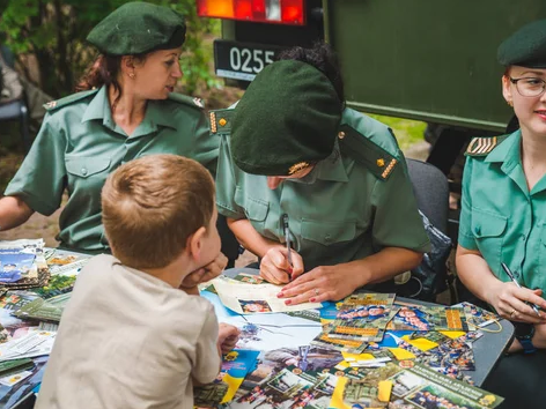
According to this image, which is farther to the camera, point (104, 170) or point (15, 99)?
point (15, 99)

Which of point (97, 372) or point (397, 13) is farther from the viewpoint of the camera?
point (397, 13)

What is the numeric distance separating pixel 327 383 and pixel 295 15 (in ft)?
7.37

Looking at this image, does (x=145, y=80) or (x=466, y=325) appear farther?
(x=145, y=80)

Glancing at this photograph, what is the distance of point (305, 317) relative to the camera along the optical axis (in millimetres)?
2280

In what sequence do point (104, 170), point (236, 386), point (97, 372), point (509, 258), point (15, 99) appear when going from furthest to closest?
point (15, 99)
point (104, 170)
point (509, 258)
point (236, 386)
point (97, 372)

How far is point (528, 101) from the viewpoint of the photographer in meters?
2.42

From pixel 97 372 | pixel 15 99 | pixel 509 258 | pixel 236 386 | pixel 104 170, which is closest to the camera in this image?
pixel 97 372

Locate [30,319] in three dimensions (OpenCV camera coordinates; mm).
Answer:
(-704, 334, 2321)

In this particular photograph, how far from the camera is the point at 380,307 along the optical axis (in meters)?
2.30

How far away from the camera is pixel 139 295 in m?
1.69

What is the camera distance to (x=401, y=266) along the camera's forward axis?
8.66 ft

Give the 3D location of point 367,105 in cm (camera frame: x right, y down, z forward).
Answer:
(44, -47, 375)

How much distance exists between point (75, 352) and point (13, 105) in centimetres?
433

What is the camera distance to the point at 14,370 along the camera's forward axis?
207 cm

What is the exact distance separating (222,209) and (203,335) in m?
1.23

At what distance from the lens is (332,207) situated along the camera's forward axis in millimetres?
2592

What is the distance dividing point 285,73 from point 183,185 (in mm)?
723

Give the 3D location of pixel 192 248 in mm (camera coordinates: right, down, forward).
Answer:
(-182, 101, 1806)

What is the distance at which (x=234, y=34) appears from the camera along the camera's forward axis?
4119mm

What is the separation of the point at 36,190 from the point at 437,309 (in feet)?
5.34

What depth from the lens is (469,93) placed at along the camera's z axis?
3.39m

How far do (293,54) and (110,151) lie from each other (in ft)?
2.96
